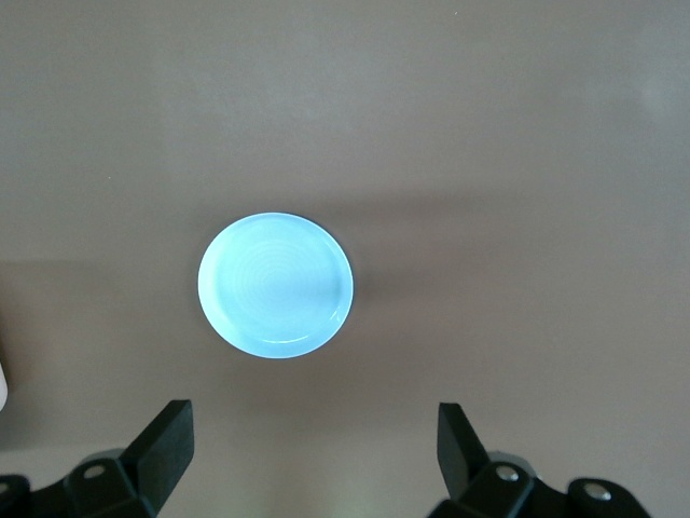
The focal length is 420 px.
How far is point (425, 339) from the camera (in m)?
0.545
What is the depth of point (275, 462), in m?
0.584
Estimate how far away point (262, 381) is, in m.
0.549
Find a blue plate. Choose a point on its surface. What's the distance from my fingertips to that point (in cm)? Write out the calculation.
Where the fingertips would meet: at (320, 412), depth ≈ 16.4 cm
Blue plate: at (276, 286), depth ≈ 51.1 cm
Forward = object depth - fingertip depth = 51.1 - 16.4 = 34.7 cm
Right of the fingertips ≈ -7.6 cm
Down from the fingertips ≈ -2.8 cm
Distance = sqrt(forward^2 + right^2 + down^2) = sqrt(34.7^2 + (-7.6)^2 + (-2.8)^2) = 35.6 cm
